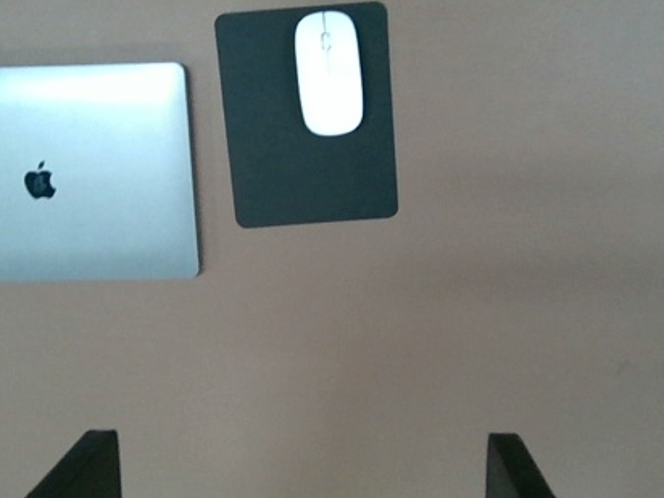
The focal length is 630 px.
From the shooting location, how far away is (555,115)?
607 mm

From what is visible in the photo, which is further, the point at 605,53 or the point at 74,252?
the point at 74,252

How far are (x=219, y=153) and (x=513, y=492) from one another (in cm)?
53.0

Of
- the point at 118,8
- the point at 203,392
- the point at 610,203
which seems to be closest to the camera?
the point at 118,8

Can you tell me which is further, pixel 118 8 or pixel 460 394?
pixel 460 394

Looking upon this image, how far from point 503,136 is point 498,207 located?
0.071 m

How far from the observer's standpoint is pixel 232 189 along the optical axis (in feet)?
2.051

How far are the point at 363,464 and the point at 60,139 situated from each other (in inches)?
18.41

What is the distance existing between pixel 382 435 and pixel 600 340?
0.841 ft

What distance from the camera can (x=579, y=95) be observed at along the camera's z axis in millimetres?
603

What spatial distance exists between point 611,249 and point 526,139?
0.148 m

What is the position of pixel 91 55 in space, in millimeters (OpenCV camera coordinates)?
(-231, -185, 594)

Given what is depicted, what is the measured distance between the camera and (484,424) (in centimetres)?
68.9

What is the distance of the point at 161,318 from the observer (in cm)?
65.8

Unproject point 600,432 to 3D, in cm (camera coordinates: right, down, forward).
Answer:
(29.8, 20.4, 69.2)

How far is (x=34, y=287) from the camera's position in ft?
2.133

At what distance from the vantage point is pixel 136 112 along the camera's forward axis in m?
0.600

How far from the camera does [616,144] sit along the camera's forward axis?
61.4cm

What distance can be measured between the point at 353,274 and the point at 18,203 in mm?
343

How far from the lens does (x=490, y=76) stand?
0.598 meters

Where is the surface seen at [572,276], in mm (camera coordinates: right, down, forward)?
(252, 28, 648)

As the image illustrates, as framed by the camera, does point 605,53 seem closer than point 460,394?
Yes

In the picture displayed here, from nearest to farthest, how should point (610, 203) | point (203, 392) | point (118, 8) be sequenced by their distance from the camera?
1. point (118, 8)
2. point (610, 203)
3. point (203, 392)
